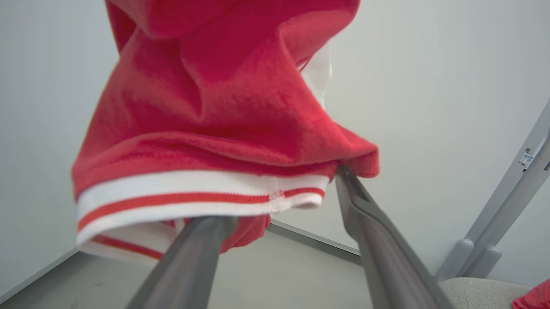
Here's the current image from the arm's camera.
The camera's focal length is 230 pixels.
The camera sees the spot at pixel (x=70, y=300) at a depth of 21.2 inches.
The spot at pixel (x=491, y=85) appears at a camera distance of 17.1 inches.
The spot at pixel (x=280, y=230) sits 32.9 inches from the camera.
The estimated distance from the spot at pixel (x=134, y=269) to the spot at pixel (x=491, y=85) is 38.6 inches.
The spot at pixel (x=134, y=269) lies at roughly 24.9 inches from the camera.
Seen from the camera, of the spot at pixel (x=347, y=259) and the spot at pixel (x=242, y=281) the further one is the spot at pixel (x=347, y=259).
